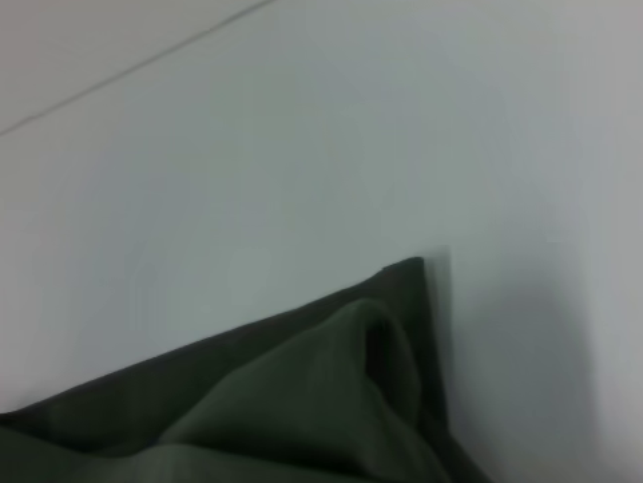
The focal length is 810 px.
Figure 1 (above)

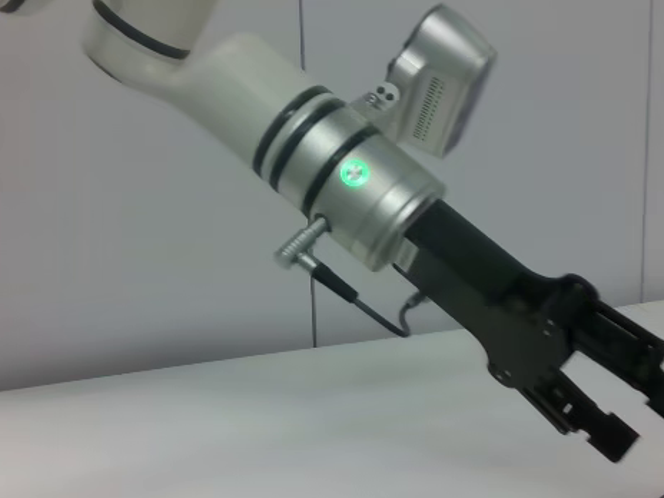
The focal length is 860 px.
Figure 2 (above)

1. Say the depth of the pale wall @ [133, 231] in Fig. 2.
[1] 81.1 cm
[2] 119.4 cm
[1]
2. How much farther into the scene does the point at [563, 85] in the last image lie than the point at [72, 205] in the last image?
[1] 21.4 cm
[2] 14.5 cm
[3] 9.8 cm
[2]
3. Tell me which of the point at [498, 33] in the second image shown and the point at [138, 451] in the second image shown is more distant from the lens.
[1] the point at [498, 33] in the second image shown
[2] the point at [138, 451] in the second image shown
[1]
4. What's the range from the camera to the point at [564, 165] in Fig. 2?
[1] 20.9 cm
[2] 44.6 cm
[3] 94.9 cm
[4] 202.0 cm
[3]
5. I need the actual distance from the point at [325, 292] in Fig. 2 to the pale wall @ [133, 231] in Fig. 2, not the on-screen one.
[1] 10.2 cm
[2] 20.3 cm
[2]
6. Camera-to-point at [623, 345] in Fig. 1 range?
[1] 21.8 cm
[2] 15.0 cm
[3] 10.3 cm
[1]
